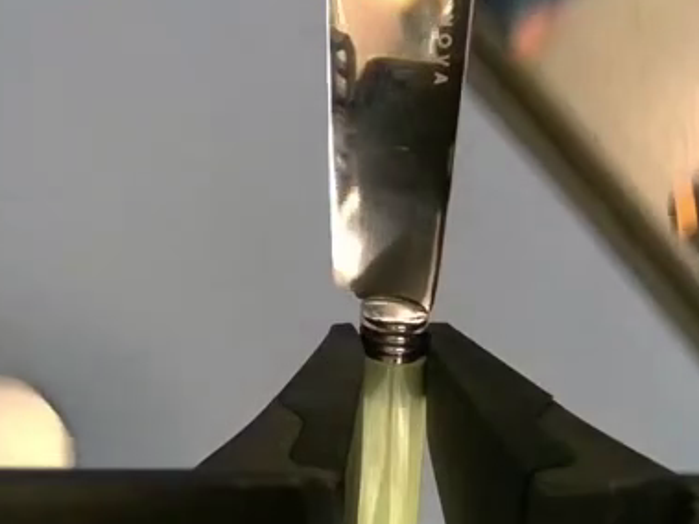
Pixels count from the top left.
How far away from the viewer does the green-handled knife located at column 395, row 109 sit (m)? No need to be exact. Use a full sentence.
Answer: From the lens, the green-handled knife located at column 395, row 109 is about 0.08 m away.
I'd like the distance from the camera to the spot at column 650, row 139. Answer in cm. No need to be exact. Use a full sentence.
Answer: From the lens, the spot at column 650, row 139 is about 21 cm away.
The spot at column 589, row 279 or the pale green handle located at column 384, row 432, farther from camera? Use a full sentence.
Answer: Between the spot at column 589, row 279 and the pale green handle located at column 384, row 432, the one lying at greater depth is the spot at column 589, row 279.
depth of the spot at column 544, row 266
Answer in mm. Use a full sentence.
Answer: From the lens, the spot at column 544, row 266 is about 213 mm away.
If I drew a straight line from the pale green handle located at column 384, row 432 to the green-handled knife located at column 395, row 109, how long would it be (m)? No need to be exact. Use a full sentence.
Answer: The distance of the pale green handle located at column 384, row 432 from the green-handled knife located at column 395, row 109 is about 0.05 m.
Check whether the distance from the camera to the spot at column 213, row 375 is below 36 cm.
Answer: Yes
